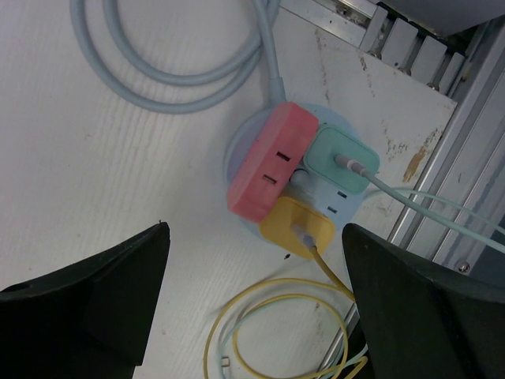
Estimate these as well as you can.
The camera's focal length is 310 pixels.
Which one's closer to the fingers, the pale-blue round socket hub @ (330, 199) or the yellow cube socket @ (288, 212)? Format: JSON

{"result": "yellow cube socket"}

